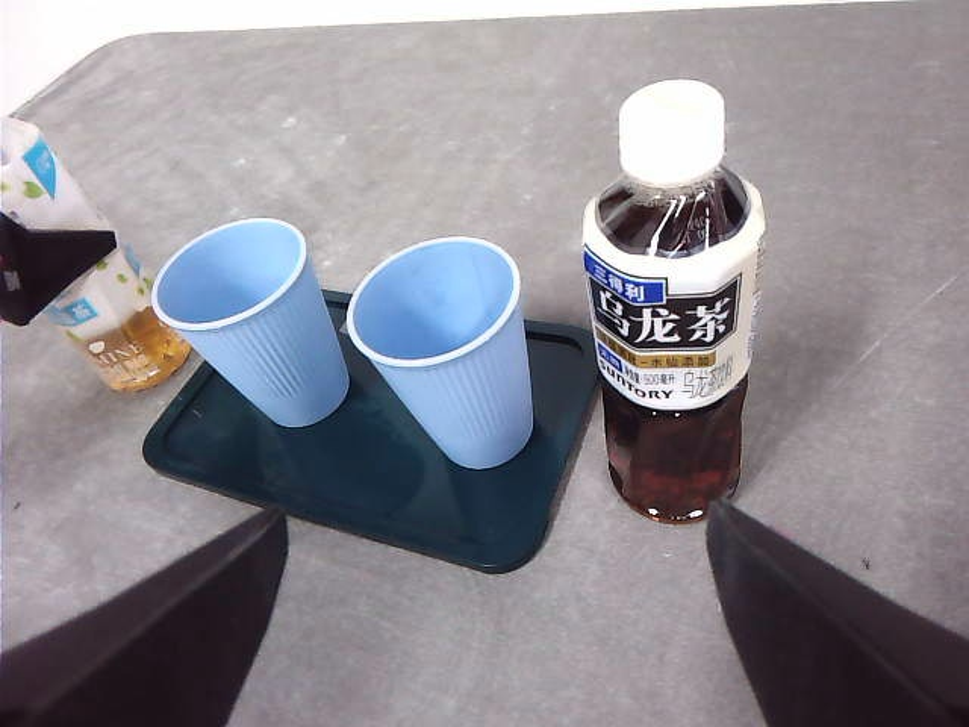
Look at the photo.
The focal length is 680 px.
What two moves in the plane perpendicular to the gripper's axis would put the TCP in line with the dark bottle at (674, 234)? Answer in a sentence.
In the plane at right angles to the fingers, the tool must move to align with the dark bottle at (674, 234) by 5.5 centimeters to the right and 3.2 centimeters up.
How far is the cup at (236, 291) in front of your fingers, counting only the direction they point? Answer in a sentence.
To be level with the cup at (236, 291), the gripper must still advance 28.6 centimeters.
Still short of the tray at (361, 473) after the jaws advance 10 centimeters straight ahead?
yes
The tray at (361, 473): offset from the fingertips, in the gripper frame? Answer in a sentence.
The gripper should go 7.8 centimeters to the left, 13.0 centimeters down and 23.8 centimeters forward.
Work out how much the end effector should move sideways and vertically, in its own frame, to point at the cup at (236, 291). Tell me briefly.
It's 15.3 centimeters to the left and 3.5 centimeters down.
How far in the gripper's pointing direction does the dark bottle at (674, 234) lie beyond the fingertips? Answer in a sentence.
The forward distance from the fingertips along the tool axis to the dark bottle at (674, 234) is 10.9 centimeters.
